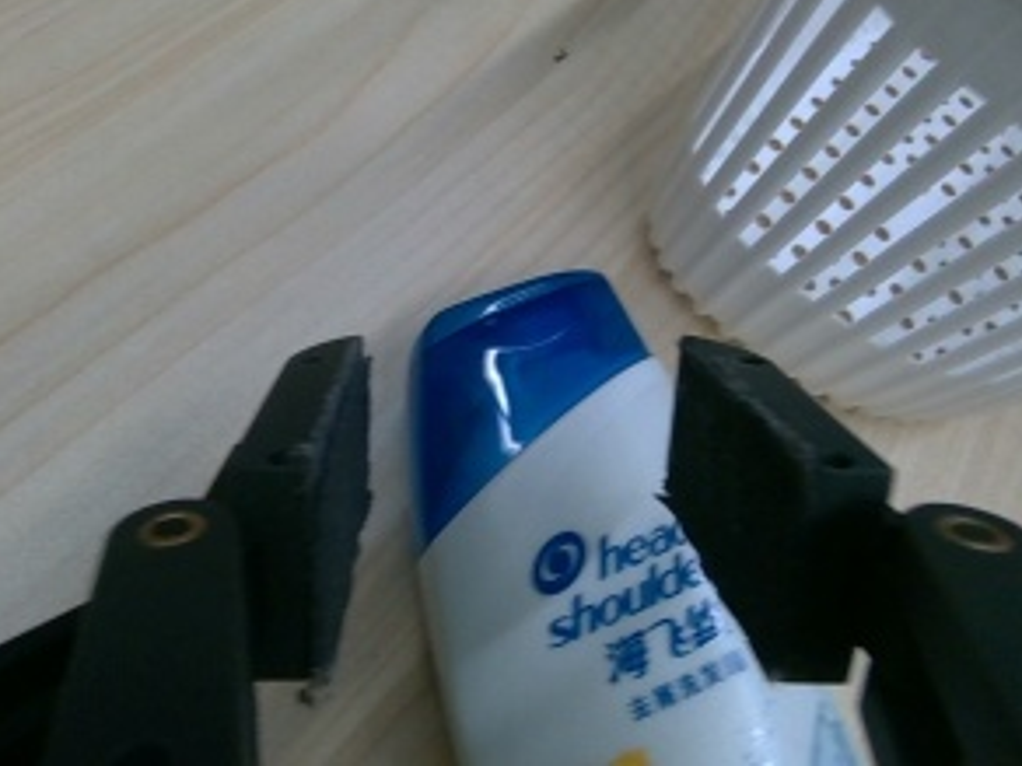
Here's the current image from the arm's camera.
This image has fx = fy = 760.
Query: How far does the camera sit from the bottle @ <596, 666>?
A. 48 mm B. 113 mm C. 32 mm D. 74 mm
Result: B.
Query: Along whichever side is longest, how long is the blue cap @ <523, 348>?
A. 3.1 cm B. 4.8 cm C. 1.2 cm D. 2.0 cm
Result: B.
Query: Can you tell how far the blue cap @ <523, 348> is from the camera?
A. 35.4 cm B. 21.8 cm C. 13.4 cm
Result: C.
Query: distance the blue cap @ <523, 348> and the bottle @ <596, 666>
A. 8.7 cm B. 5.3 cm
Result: B.
